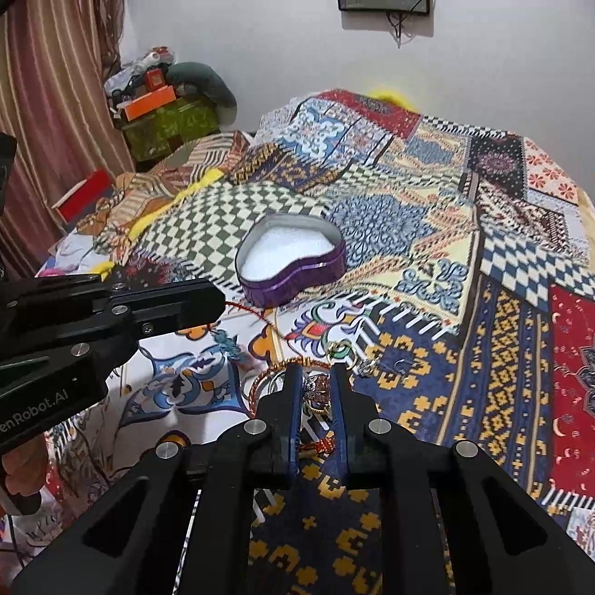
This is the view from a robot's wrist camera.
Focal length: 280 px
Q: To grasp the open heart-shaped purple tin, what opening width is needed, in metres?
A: 0.101m
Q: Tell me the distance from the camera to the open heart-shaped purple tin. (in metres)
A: 0.231m
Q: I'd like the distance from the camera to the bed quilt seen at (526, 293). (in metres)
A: 0.202m
